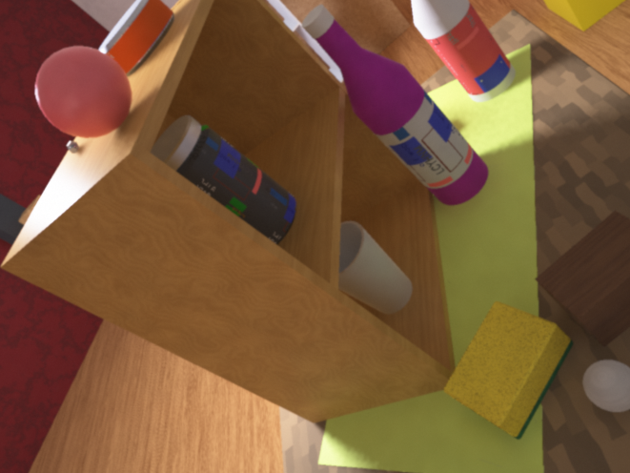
(1) The bottle at [457, 33] to the can at [138, 32], how far?
Solution: 16.1 in
(2) What's the depth to pixel [242, 294]?
Solution: 16.8 in
(3) Estimate how far from the lens the ball at [83, 92] is.
Solution: 13.6 in
(4) What is the depth value of the bottle at [457, 33]?
Solution: 26.1 in
(5) The can at [138, 32] or pixel [512, 153]: which one is farther away from the camera?
Solution: Pixel [512, 153]
(6) Does the gap between the lens and pixel [194, 199] exceed 7 in?
Solution: Yes
